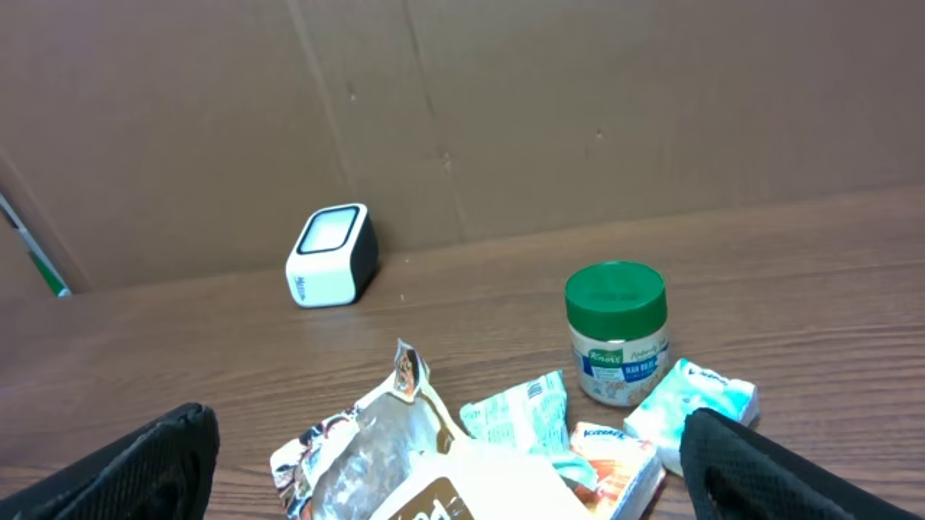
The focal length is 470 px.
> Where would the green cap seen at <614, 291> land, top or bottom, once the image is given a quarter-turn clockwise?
bottom
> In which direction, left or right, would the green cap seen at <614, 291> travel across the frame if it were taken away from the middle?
right
